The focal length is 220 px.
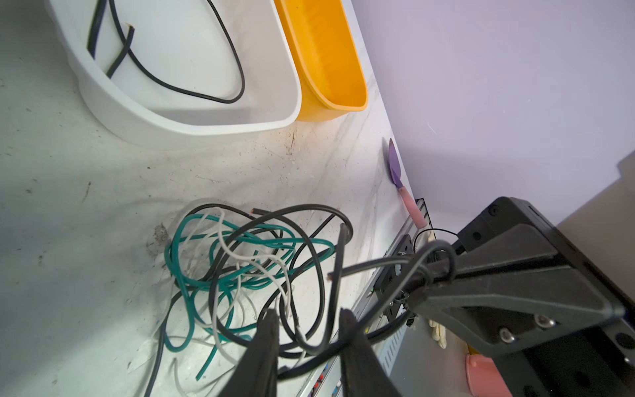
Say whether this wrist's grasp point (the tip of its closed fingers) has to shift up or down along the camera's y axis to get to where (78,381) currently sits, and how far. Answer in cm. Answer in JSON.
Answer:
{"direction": "down", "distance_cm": 4.5}

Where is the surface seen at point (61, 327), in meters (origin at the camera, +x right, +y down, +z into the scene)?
(-0.137, 0.068, 0.122)

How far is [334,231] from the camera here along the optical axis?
0.322 metres

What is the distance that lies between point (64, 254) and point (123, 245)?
0.086 feet

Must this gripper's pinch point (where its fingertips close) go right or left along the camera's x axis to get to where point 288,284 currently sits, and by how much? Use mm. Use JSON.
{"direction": "left", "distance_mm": 19}

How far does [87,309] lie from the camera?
131 millimetres

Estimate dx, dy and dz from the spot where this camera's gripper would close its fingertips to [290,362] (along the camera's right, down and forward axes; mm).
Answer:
(-20, 103, 126)

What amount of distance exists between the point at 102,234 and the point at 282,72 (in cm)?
19.1

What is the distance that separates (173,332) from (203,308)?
2.3 centimetres

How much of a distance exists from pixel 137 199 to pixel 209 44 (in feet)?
0.534

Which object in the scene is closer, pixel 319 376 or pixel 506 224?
pixel 506 224

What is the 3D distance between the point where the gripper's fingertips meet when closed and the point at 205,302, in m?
0.122

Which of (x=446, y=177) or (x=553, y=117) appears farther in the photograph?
(x=446, y=177)

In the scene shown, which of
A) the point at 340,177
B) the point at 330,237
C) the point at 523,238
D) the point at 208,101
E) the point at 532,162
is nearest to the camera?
the point at 523,238

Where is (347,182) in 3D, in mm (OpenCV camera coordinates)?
(60, -20, 378)

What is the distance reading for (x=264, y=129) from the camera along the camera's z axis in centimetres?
17.5

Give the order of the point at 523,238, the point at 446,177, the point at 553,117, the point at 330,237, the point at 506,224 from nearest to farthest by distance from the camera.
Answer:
the point at 523,238 < the point at 506,224 < the point at 330,237 < the point at 553,117 < the point at 446,177

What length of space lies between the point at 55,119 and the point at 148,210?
71 millimetres

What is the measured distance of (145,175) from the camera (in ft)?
0.544

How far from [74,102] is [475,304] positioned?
0.259 m

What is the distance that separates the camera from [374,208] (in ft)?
1.416

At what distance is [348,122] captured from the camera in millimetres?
427

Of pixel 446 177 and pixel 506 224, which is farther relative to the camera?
pixel 446 177

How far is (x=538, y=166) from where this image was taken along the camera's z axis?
51.6 cm

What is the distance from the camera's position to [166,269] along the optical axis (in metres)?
0.163

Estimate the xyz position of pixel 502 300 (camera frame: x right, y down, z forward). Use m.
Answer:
(0.089, 0.046, 0.104)

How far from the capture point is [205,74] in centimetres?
21.6
